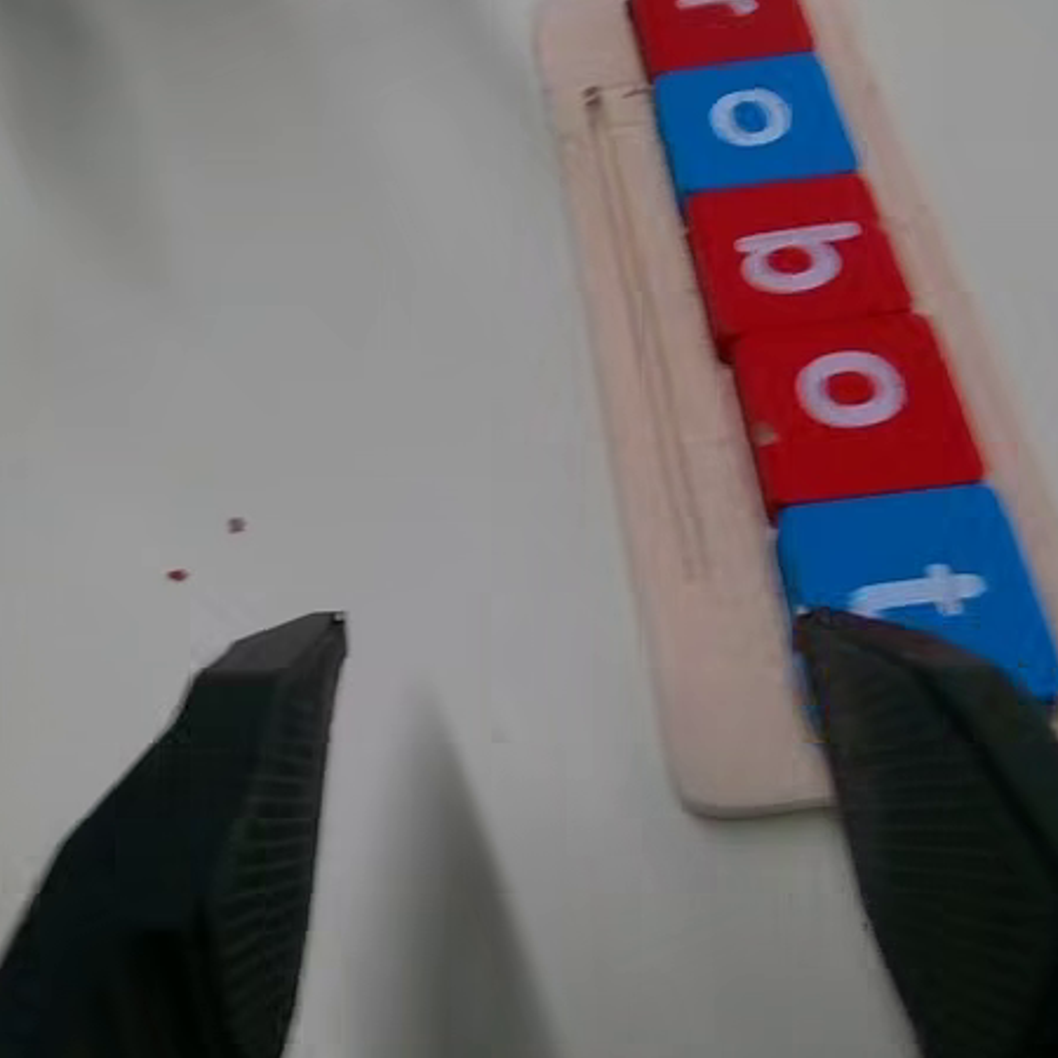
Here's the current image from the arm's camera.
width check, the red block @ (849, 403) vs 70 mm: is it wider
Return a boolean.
false
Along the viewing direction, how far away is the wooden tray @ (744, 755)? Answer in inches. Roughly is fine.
It's roughly 5 in from the lens.
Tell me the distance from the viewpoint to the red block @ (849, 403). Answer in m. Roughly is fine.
Roughly 0.15 m.
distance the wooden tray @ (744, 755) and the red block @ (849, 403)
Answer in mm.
Just about 59 mm.
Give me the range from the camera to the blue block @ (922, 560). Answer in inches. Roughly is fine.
Roughly 5 in from the viewpoint.
